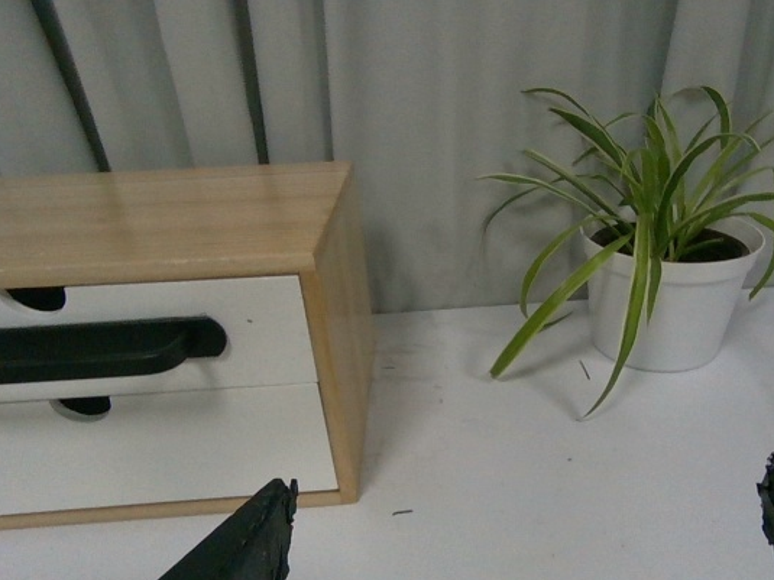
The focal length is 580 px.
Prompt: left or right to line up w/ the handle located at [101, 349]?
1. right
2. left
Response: 2.

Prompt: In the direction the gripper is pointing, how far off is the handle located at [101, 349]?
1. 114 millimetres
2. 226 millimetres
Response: 2.

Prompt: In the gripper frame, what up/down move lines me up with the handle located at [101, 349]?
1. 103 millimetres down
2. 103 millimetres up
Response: 1.

